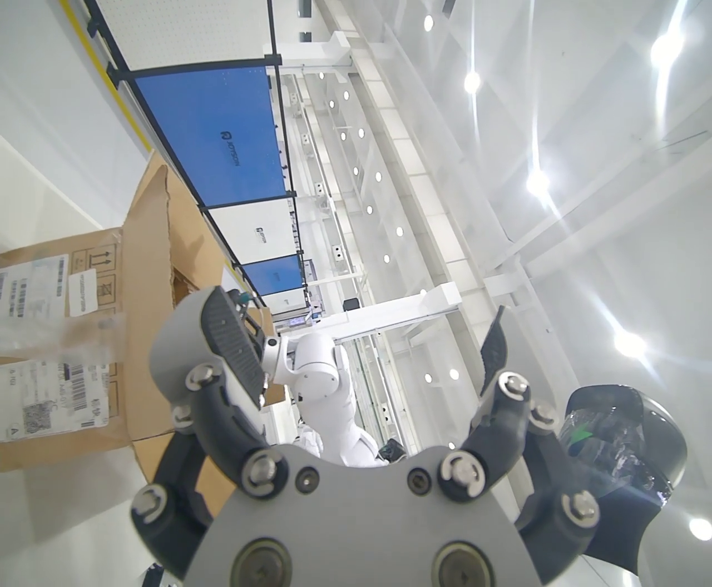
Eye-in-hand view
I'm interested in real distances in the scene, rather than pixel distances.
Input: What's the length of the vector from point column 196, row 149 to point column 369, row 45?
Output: About 697 centimetres
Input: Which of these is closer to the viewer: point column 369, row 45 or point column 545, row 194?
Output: Point column 545, row 194
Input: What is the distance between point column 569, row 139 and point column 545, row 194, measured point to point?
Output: About 82 centimetres
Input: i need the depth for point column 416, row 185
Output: About 596 centimetres
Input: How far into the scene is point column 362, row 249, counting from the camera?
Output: About 774 centimetres
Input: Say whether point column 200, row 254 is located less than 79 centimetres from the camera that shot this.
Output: Yep
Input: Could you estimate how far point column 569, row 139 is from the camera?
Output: About 363 centimetres
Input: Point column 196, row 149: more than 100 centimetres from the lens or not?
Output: Yep
